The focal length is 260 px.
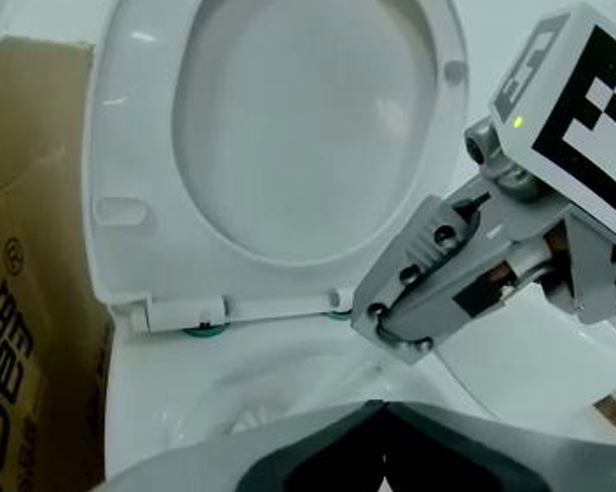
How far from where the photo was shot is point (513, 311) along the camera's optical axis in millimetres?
551

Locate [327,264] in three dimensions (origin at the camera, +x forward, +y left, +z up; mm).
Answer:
(277, -20, -19)

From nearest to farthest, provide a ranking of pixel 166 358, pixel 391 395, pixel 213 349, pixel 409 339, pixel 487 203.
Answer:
pixel 487 203 < pixel 409 339 < pixel 166 358 < pixel 213 349 < pixel 391 395

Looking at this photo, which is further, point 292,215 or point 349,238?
point 349,238

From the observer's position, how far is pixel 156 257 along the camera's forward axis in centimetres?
21.8

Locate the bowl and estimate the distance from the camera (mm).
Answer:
(243, 375), 294 mm

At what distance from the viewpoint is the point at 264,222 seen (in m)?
0.255

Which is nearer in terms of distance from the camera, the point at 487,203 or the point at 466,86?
the point at 487,203

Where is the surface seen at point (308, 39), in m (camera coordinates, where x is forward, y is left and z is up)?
(0.203, 0.009, 0.177)

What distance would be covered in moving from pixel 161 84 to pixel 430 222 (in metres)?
0.202

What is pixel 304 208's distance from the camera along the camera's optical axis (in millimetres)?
263

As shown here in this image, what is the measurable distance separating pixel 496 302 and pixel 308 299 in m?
0.228

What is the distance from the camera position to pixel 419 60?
0.763 ft

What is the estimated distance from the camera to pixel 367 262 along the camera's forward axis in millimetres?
304

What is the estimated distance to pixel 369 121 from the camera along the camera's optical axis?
0.249 metres

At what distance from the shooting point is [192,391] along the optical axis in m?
0.225

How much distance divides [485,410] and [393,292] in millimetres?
867

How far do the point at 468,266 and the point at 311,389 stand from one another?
0.301 metres
